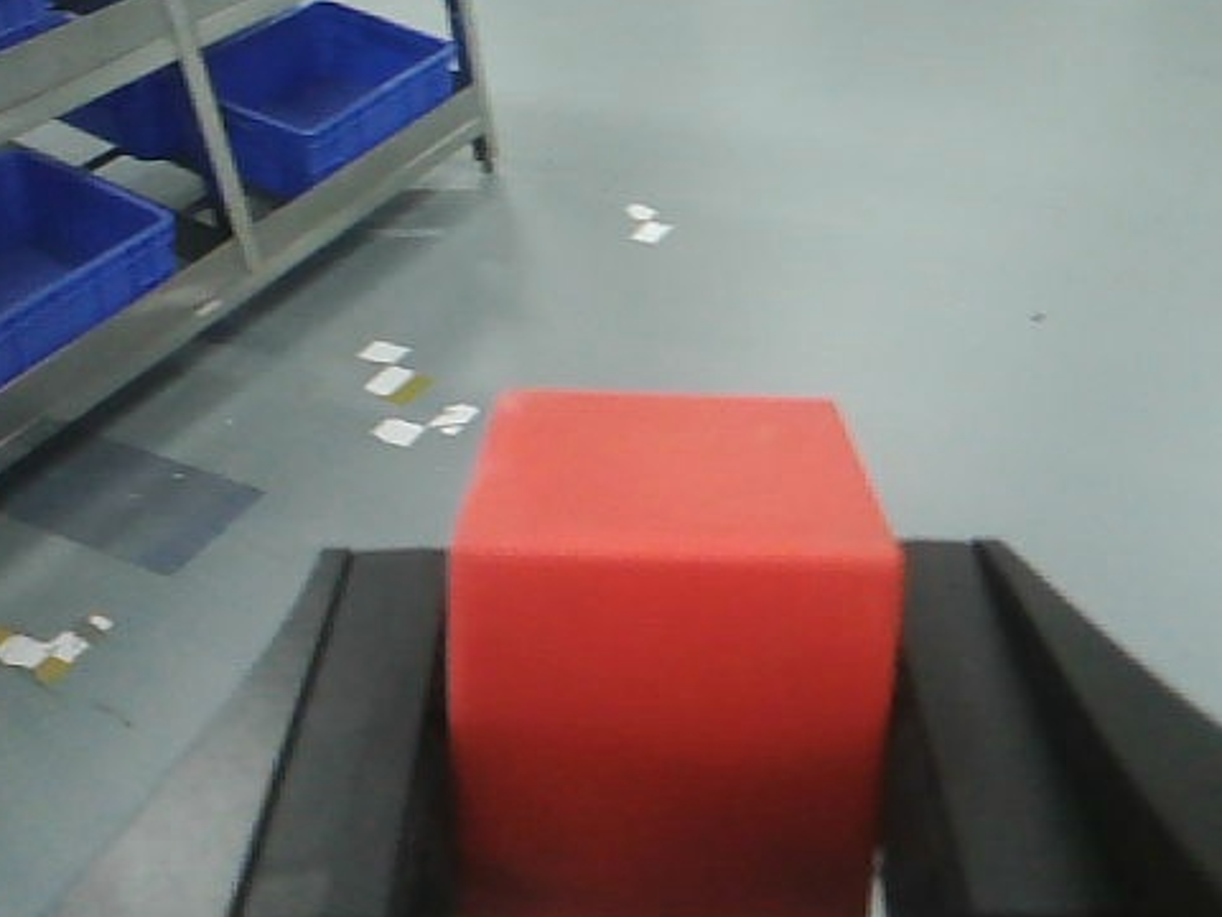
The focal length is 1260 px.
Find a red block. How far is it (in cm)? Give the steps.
Location: (678, 561)
Opposite edges: (448, 654), (891, 668)
Size in the image = √((891 - 448)² + (668 - 654)²) = 443 px
Actual size ≈ 3.6 cm
Distance = focal length · actual size / size in the image = 1260 · 3.6 / 443 = 10.2 cm
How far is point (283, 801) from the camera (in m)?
0.080
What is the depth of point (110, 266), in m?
1.765
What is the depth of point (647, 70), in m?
2.827
